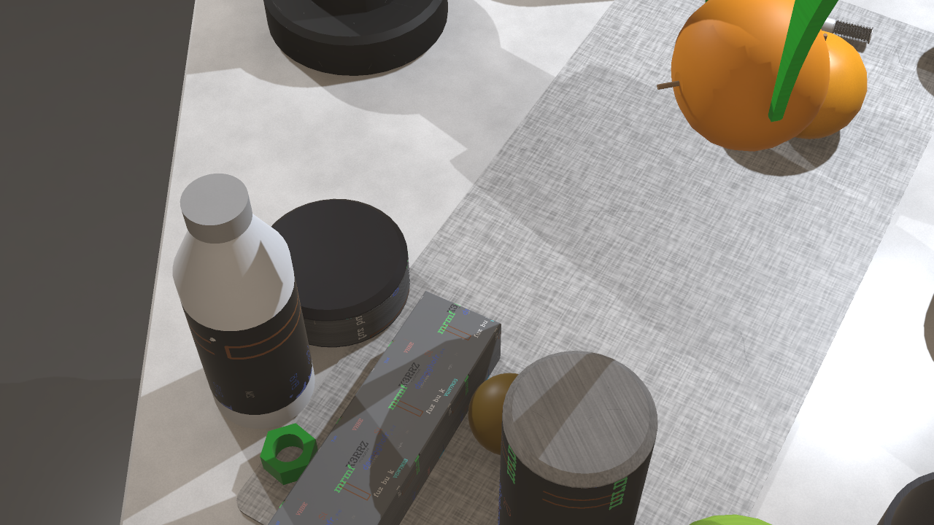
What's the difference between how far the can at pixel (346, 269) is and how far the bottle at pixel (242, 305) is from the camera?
10.8cm

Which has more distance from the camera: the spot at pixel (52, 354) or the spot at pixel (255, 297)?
The spot at pixel (52, 354)

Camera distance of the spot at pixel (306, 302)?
64.8cm

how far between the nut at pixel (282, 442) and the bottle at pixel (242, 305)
10.6cm

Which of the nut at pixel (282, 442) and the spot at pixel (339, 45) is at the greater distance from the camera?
The spot at pixel (339, 45)

